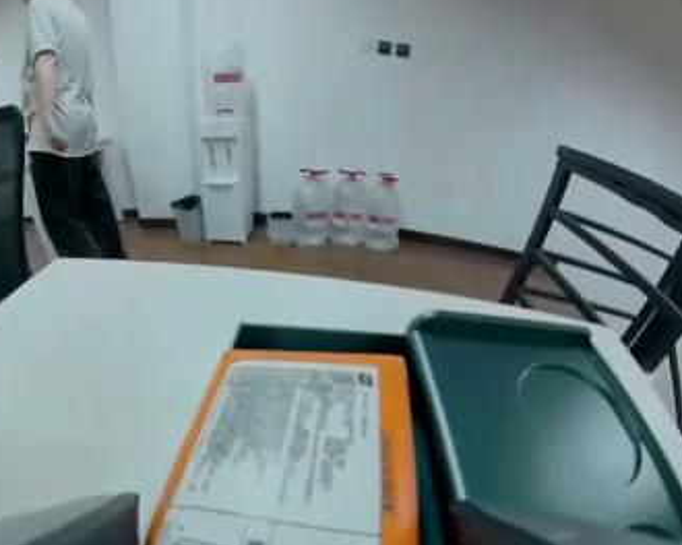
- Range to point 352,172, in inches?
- Around 97.1 inches.
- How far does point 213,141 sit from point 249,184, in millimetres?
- That's roughly 452 millimetres.
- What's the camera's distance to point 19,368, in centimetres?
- The depth is 18.5 centimetres.
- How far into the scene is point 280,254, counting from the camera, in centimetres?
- Point 280,254 sits about 233.5 centimetres away.
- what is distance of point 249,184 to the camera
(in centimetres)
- That's 238.8 centimetres.
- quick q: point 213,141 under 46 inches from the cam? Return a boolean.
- false
